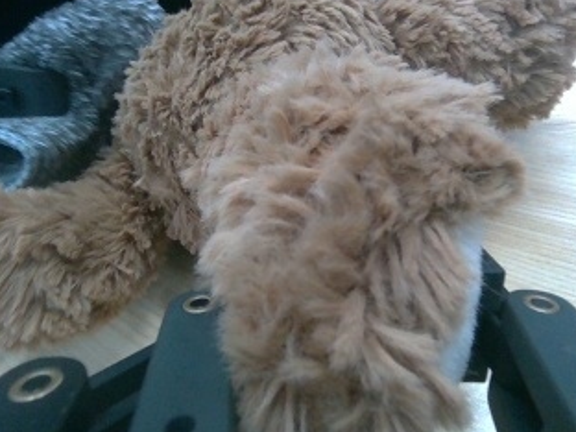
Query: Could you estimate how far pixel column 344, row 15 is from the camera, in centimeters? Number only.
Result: 11.0
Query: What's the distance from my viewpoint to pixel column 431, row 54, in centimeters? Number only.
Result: 13.9
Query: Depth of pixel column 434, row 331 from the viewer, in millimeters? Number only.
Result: 61
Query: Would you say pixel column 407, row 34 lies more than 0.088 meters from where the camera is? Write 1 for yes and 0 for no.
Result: 1
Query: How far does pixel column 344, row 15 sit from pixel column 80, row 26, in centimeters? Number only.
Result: 12.5
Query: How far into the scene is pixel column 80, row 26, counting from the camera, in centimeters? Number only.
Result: 17.5
